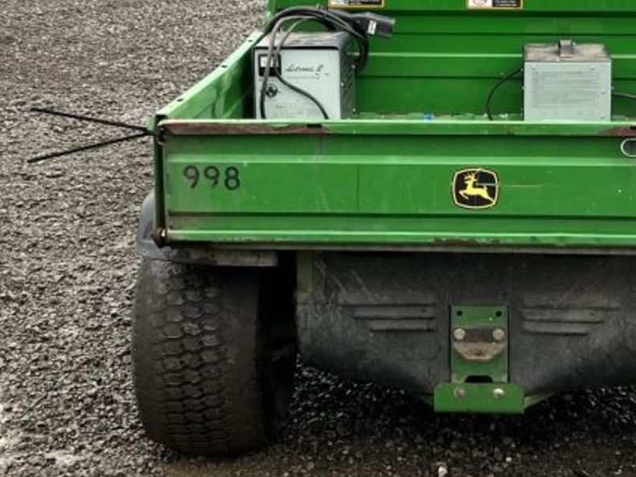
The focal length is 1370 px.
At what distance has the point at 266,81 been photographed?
4.60 m

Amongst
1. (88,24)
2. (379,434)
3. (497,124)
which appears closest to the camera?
(497,124)

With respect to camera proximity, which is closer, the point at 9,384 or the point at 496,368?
the point at 496,368

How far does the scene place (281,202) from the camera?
3.30 metres

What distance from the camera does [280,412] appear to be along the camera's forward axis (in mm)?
3920

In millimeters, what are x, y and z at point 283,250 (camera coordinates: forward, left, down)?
(3427, 84, 29)

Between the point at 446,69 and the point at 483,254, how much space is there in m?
1.62

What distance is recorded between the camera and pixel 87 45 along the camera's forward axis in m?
10.4

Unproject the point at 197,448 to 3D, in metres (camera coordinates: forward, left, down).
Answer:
(3.76, 0.32, 0.56)

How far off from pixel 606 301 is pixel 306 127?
2.94ft

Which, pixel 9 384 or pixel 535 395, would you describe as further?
pixel 9 384

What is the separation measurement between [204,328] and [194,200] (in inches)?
16.0

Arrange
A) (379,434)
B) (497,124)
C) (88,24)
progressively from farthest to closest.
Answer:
(88,24) → (379,434) → (497,124)

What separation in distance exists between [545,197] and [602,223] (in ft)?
0.49

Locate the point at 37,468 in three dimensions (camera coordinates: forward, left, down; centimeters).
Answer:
(385, 75, 62)

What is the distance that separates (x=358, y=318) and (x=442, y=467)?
52 cm

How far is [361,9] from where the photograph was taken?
4.89m

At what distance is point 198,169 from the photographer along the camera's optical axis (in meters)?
3.31

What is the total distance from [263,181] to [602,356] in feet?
3.23

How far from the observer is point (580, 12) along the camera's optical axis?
4753mm

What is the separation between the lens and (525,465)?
3.76 m

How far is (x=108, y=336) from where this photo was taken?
4.77 m

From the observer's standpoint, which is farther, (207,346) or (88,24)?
(88,24)
